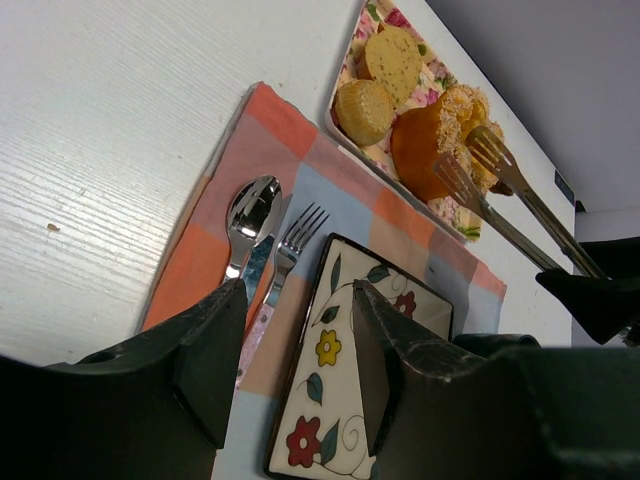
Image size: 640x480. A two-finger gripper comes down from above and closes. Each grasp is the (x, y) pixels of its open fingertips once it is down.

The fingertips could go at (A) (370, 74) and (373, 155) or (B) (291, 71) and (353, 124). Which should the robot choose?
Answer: A

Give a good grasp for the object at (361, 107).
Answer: [[346, 71], [381, 151]]

